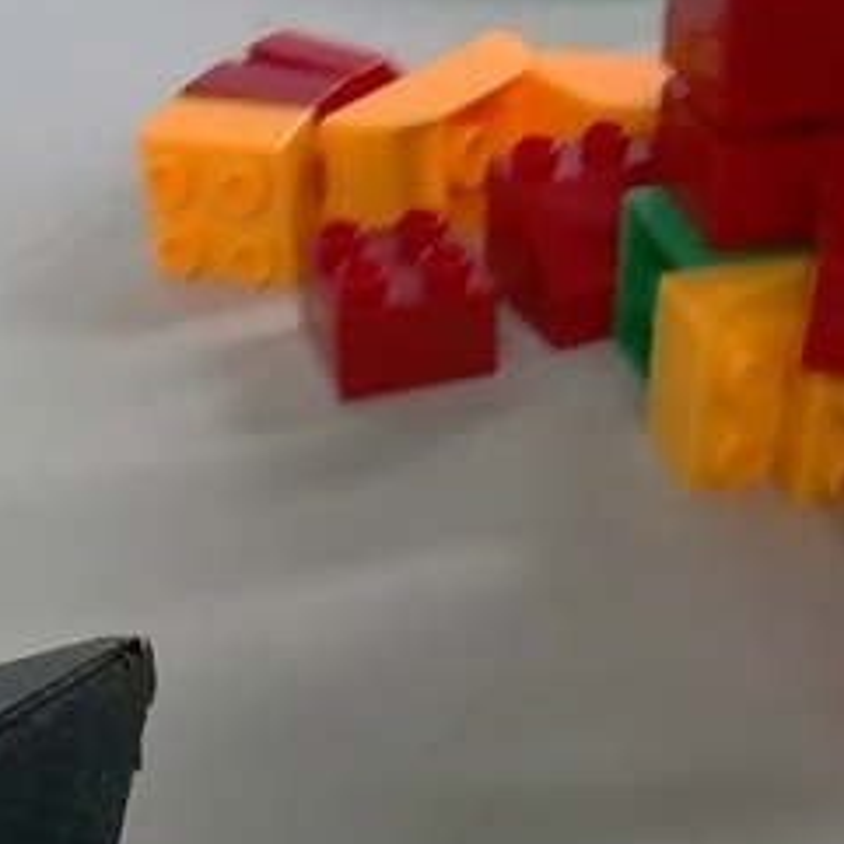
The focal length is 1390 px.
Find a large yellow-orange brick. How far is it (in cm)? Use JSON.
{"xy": [229, 190], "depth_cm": 28.6}
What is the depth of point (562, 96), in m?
0.296
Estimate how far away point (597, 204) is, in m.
0.271
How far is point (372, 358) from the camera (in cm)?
26.5
